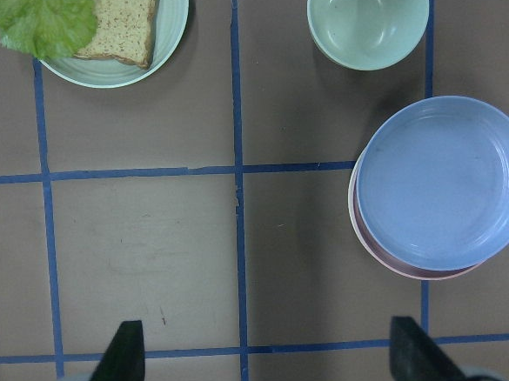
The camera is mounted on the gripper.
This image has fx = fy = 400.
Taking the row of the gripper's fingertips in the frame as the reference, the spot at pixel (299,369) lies below it.
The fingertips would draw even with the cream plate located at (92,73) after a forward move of 34 cm.
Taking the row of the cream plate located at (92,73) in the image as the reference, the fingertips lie below it.
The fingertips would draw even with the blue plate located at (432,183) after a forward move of 35 cm.
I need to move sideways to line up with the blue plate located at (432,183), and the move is 24 cm to the right.
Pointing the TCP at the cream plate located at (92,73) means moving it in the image up.
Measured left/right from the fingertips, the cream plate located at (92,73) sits 18 cm to the left.
